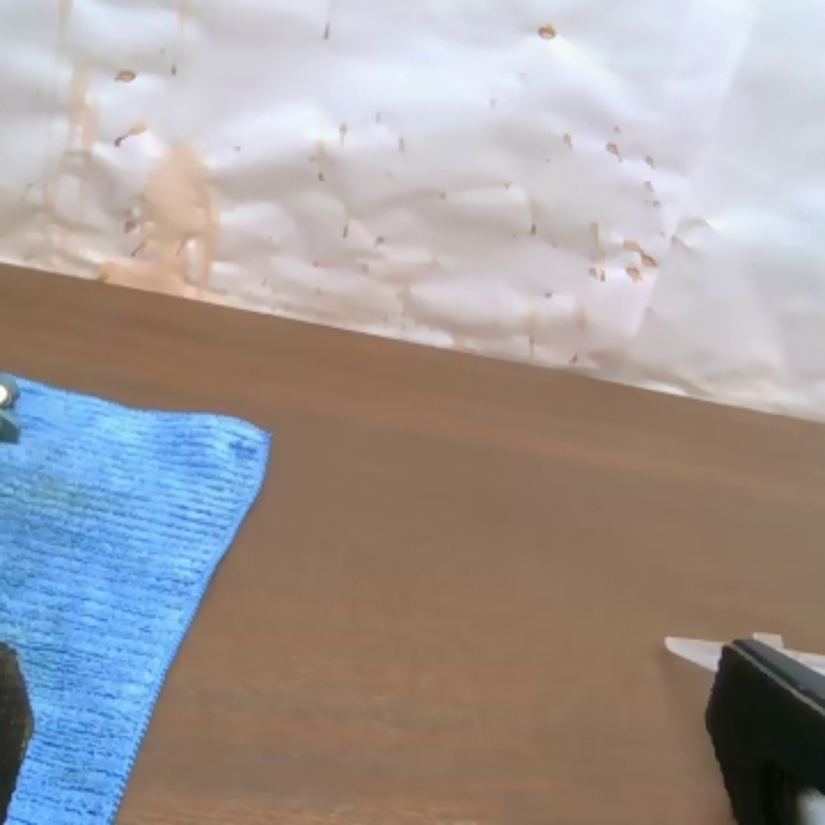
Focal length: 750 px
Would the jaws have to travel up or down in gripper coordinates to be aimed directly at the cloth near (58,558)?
Down.

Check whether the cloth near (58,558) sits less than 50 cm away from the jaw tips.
Yep.

